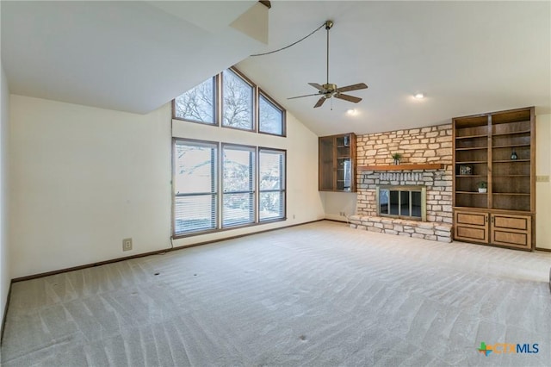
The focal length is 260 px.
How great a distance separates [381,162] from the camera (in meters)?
6.84

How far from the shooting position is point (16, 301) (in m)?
2.84

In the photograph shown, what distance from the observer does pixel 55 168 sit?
3.66 meters

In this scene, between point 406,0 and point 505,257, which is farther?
point 505,257

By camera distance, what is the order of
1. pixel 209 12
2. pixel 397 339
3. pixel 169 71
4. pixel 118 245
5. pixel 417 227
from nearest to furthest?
pixel 209 12 < pixel 397 339 < pixel 169 71 < pixel 118 245 < pixel 417 227

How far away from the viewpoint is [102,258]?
404 centimetres

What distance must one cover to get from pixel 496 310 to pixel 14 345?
4437mm

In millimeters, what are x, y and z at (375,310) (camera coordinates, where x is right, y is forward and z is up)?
(1033, 2680, -1308)

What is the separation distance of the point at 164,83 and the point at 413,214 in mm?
5997

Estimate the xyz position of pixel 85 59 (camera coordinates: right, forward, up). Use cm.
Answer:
(-175, 240, 114)

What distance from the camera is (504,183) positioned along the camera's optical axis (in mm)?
5312

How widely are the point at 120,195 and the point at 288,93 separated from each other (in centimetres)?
408

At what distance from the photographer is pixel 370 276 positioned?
355cm

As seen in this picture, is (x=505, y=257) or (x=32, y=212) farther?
(x=505, y=257)

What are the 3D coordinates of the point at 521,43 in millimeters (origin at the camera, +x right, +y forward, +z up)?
(3300, 3494, 1878)

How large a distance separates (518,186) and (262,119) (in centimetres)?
555

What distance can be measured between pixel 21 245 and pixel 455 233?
7523 millimetres

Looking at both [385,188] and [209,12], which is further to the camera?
[385,188]

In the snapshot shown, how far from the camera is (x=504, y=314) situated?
2.61 metres

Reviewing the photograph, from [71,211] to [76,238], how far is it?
1.32 ft

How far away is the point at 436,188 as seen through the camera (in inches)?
235

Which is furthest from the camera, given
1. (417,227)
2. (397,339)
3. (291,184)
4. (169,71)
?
(291,184)

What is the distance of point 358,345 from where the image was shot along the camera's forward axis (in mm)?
2141
